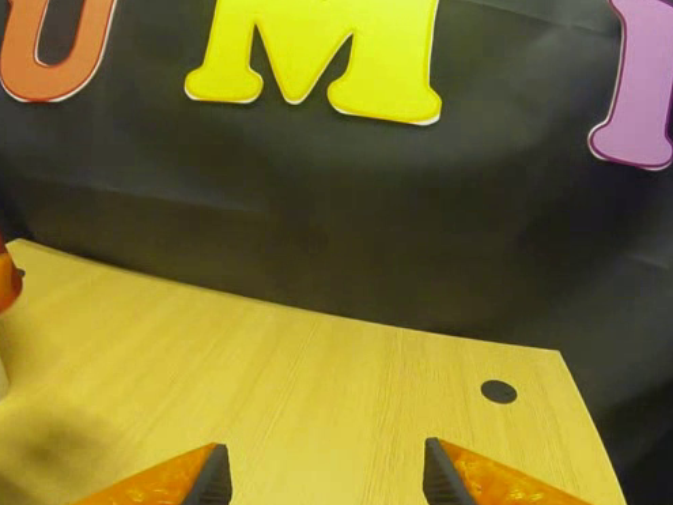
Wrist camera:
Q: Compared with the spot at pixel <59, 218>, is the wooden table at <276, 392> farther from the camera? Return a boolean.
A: False
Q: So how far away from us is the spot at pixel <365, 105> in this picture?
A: 498 mm.
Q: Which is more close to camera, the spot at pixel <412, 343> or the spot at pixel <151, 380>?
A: The spot at pixel <151, 380>.
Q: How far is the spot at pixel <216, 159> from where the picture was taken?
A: 559 mm.
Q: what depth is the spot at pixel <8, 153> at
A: 585 mm.
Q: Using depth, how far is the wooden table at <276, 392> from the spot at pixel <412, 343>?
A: 232 mm.
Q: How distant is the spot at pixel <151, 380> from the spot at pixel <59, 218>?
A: 404 mm.
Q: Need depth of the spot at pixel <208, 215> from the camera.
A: 600 mm.
